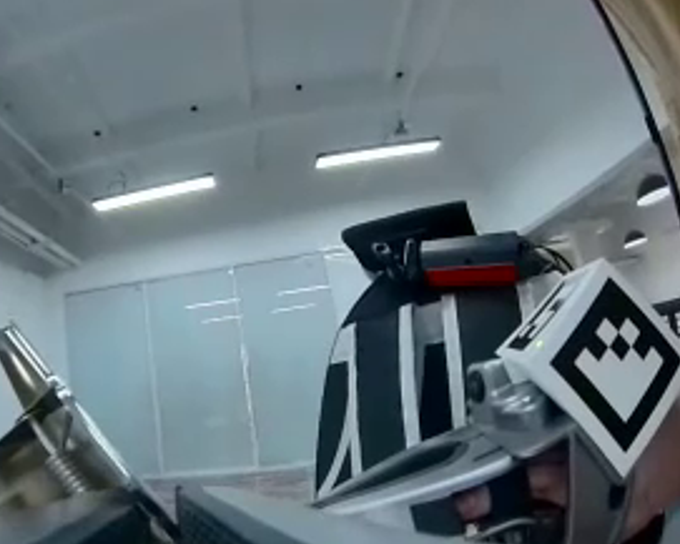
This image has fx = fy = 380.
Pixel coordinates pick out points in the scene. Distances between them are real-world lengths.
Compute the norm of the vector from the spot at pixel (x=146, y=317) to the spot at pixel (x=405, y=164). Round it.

around 388 cm

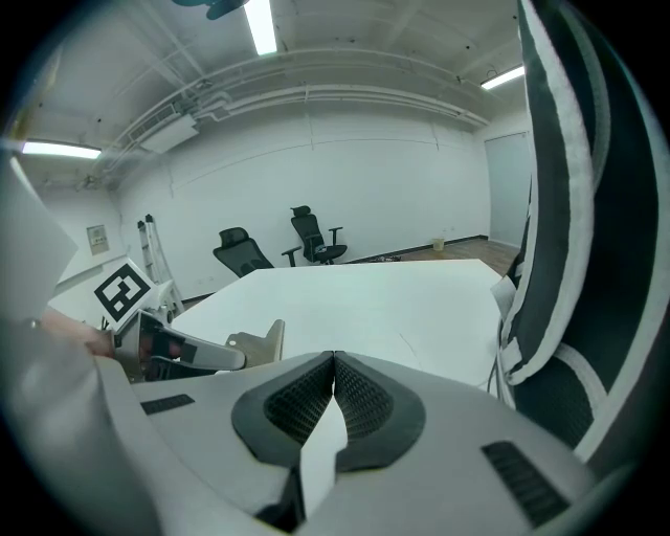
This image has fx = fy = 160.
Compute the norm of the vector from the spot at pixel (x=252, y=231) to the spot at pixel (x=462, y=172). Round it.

around 440 cm

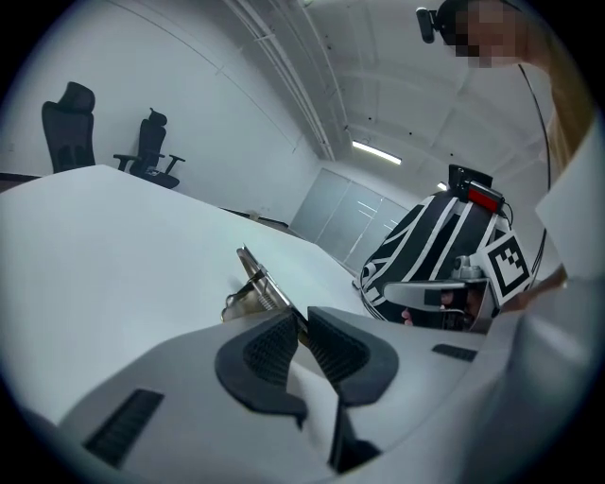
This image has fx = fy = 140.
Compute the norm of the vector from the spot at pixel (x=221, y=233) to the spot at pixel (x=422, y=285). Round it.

around 37 cm

